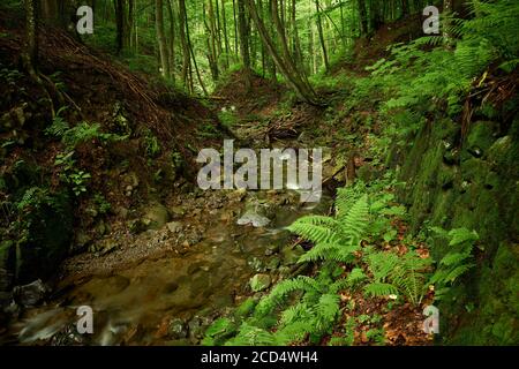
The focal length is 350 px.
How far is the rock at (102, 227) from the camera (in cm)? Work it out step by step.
Opposite edges: (102, 219), (102, 236)
True size ~ 35.4 cm
Size in pixels = 236 - 219 = 17 px
Depth = focal length * true size / size in pixels = 350 * 35.4 / 17 = 728.8 cm
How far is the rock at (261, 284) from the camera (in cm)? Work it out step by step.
Opposite edges: (249, 282), (271, 282)
True size ~ 38.3 cm
Size in pixels = 271 - 249 = 22 px
Depth = focal length * true size / size in pixels = 350 * 38.3 / 22 = 609.3 cm
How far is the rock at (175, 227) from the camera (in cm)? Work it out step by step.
Opposite edges: (166, 226), (182, 226)
True size ~ 36.3 cm
Size in pixels = 182 - 166 = 16 px
Depth = focal length * true size / size in pixels = 350 * 36.3 / 16 = 794.1 cm
